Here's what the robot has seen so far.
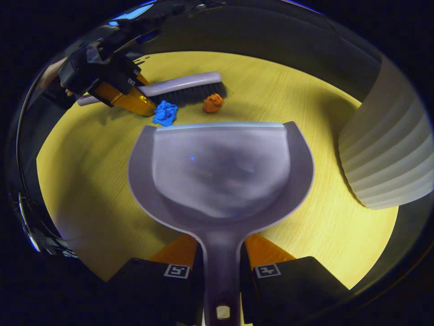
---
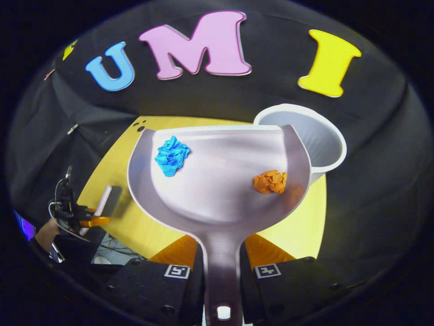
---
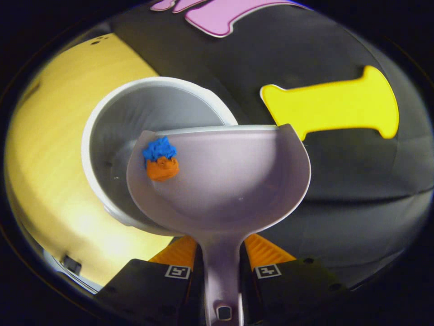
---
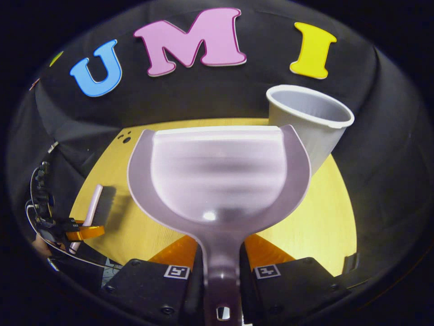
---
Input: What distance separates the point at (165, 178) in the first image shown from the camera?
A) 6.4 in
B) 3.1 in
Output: A
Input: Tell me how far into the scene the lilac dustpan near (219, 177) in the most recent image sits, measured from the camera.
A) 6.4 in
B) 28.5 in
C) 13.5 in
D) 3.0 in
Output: A
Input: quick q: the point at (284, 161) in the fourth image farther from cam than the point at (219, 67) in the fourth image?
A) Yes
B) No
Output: B
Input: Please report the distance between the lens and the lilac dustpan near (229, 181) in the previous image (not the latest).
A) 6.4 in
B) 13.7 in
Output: A
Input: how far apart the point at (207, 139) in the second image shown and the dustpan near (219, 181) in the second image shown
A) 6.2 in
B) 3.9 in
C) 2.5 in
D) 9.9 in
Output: C
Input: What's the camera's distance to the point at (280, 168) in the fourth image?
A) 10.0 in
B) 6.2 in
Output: B
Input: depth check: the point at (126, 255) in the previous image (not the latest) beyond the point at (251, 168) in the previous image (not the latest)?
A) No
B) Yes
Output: B
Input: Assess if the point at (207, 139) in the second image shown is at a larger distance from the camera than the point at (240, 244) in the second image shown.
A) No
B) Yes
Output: B
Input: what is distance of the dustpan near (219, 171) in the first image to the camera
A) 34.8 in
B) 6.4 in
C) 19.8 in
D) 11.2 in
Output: B
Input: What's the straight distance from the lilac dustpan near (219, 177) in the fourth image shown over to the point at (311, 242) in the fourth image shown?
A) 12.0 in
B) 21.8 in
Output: A
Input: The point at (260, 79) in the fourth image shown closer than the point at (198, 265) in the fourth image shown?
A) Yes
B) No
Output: B
